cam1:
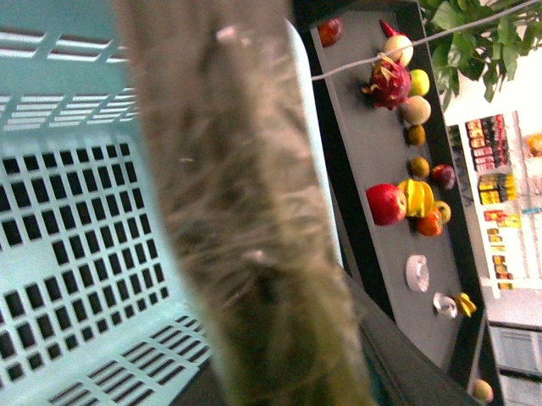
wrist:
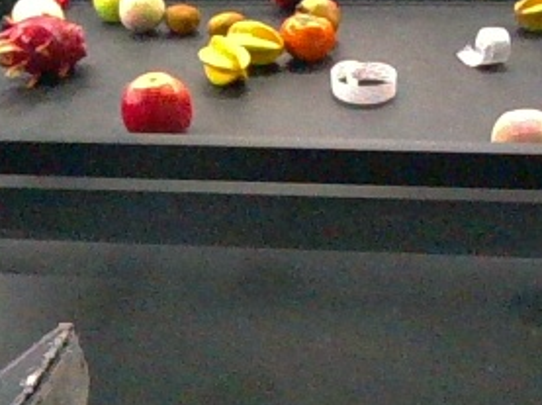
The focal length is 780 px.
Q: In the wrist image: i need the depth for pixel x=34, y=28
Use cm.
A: 131
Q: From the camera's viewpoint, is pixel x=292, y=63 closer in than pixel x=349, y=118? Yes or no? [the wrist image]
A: no
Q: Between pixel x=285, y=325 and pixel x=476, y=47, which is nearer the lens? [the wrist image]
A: pixel x=285, y=325
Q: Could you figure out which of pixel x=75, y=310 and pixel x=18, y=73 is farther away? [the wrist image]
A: pixel x=18, y=73
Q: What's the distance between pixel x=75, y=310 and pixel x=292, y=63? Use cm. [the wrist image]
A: 67
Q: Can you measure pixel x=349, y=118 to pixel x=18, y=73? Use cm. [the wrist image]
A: 56
